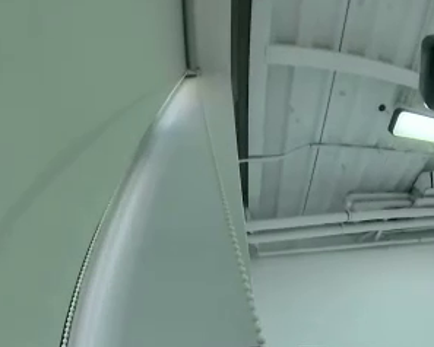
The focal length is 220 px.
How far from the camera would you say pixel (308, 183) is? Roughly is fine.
1.8 m
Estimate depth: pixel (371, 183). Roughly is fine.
1.8 m
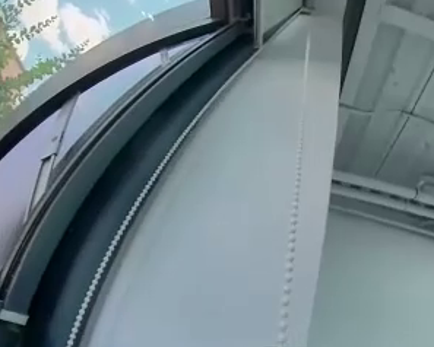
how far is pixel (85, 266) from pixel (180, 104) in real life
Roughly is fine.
0.3 m
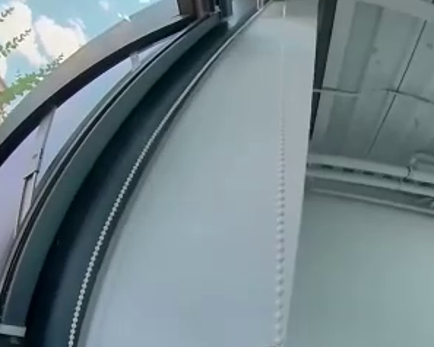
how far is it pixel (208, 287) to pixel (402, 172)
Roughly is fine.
1.9 m
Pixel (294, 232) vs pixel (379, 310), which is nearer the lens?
Pixel (294, 232)
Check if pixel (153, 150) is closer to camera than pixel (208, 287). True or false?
False
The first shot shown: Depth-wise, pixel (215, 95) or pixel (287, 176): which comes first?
Pixel (215, 95)
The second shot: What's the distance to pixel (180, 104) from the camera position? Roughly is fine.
0.4 m
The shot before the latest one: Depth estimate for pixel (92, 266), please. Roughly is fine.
0.2 m
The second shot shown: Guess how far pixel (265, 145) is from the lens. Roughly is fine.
0.3 m
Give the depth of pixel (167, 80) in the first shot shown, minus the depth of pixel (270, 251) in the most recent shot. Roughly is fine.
0.5 m
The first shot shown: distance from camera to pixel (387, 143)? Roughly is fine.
1.6 m
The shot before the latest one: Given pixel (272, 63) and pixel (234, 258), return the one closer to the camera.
Pixel (234, 258)
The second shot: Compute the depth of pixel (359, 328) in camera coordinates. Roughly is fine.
1.1 m
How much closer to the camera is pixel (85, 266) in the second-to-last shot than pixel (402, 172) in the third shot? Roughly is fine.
1.2 m
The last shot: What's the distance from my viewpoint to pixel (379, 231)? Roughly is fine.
1.6 m
